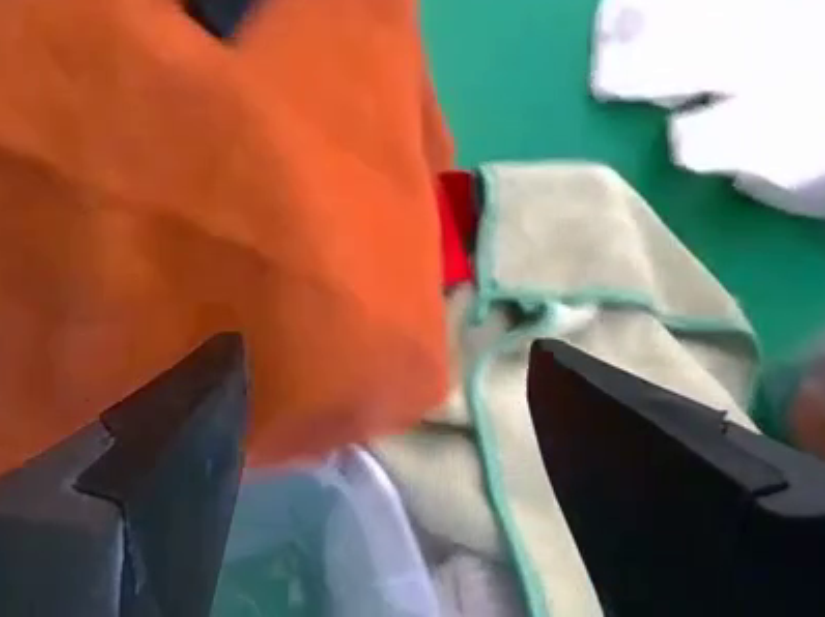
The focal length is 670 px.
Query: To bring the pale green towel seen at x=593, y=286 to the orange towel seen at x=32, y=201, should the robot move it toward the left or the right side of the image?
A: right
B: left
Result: B
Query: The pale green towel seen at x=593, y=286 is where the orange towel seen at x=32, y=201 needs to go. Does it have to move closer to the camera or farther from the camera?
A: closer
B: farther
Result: B
